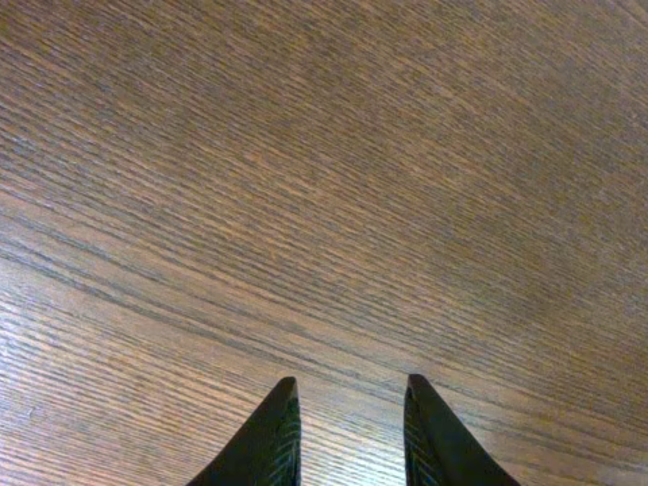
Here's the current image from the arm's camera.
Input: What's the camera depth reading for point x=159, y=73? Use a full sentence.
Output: The distance between the lens and point x=159, y=73 is 13.5 cm.
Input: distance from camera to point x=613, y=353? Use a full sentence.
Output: The estimated depth of point x=613, y=353 from the camera is 16.4 cm.
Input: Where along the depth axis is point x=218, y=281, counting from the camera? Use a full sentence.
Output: The camera depth at point x=218, y=281 is 14.6 cm.
